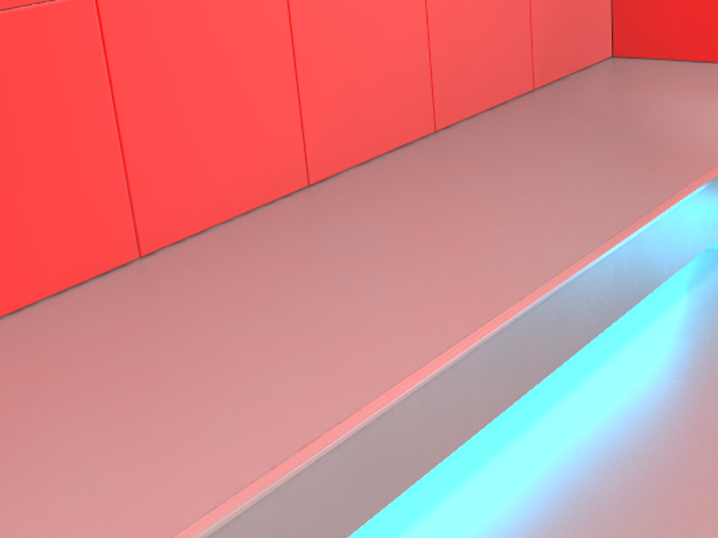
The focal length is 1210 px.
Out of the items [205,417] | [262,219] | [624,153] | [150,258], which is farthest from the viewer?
[624,153]

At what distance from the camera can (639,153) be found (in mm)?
2744

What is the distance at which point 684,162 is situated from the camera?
8.67 feet

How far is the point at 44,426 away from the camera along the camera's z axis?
5.65 feet

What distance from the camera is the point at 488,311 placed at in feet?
6.42

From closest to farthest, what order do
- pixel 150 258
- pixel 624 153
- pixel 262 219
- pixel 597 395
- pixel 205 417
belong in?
pixel 205 417 → pixel 597 395 → pixel 150 258 → pixel 262 219 → pixel 624 153

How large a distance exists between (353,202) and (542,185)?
407 mm

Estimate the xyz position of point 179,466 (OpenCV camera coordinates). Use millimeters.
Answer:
(-229, 254, 1575)

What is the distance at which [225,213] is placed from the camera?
99.4 inches

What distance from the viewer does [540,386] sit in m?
2.24

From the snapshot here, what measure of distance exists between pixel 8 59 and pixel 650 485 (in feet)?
4.14

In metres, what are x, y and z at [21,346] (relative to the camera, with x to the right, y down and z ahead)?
(-0.54, 0.13, 2.01)

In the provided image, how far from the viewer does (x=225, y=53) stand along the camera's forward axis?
8.08 feet

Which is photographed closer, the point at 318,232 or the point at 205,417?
the point at 205,417

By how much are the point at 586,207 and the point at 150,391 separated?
102 cm

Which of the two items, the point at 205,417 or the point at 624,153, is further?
the point at 624,153

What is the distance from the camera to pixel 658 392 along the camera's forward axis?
216 cm

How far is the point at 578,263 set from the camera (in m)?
2.11

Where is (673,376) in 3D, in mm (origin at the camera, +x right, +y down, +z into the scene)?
(589, 202, 2217)

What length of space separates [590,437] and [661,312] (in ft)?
1.84

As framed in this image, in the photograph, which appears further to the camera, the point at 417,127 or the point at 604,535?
the point at 417,127

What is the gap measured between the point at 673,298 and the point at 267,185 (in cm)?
91

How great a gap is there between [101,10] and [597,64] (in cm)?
193
